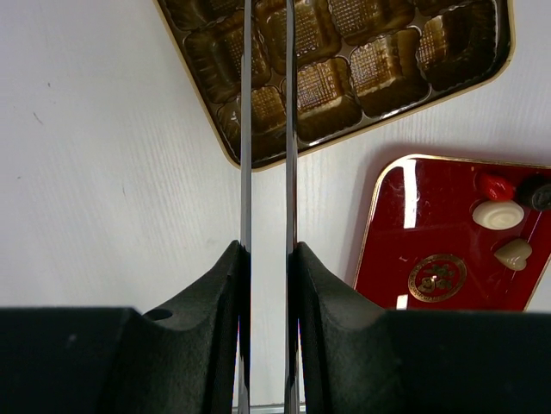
Give an estimate of the distance between the surface at [177, 190] and the surface at [44, 281]. Answer in inches. Round it. Write numbers in words.
Answer: six inches
Depth estimate for the surface at [523, 55], please. Answer in inches. Round it. Write numbers in words.
Answer: nine inches
I want to know how far the surface at [209, 264] is from the camera. Answer in inches. Round it. Write numbers in words.
Answer: twelve inches
How far does the camera sit from the surface at [44, 281], in inches? Round it. Write numbers in words.
Answer: twelve inches
Relative to the camera, is the surface at [229, 168] nearer than the surface at [322, 141]?
Answer: no
From this vantage point, how far off is the surface at [177, 190], in inches? Round it. Write numbers in words.
Answer: eleven inches
